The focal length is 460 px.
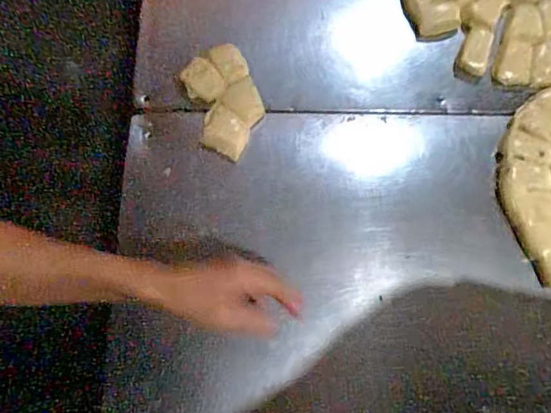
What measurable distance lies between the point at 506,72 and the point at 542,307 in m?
0.31

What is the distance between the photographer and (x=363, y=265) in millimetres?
547

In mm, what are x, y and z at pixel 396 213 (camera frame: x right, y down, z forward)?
(150, 9, 565)

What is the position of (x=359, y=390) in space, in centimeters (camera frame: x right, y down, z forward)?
(9.5, 20.7, 51.8)

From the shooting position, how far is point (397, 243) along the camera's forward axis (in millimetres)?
552

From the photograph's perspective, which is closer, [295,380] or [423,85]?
[295,380]

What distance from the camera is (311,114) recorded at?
0.61m

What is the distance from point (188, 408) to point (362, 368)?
0.20m

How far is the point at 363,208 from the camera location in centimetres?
56.8

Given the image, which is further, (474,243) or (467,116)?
(467,116)

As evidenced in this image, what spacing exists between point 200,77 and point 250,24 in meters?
0.15

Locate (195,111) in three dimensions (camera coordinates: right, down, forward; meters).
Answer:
(-0.105, -0.126, 0.610)

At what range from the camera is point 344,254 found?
21.81 inches

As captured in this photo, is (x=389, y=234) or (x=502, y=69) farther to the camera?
(x=502, y=69)

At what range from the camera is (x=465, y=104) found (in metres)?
0.61

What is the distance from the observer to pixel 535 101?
0.60 meters

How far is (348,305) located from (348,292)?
14 millimetres

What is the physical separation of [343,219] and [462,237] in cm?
14.7

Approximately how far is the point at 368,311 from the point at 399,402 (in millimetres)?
104

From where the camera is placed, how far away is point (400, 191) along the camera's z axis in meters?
0.57

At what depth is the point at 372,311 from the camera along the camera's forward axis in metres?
0.53
